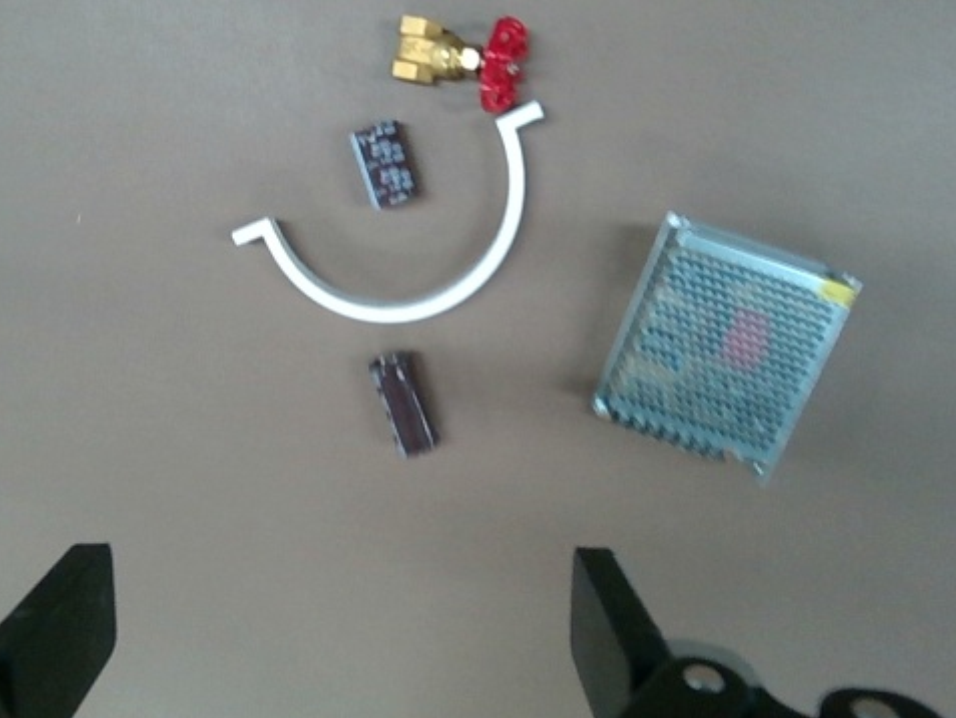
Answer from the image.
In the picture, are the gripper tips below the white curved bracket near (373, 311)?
Yes.
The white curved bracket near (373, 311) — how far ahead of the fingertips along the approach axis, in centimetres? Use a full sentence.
The approach-axis offset between the TCP and the white curved bracket near (373, 311) is 31.3 centimetres.
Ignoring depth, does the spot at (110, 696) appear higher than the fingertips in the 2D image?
No.
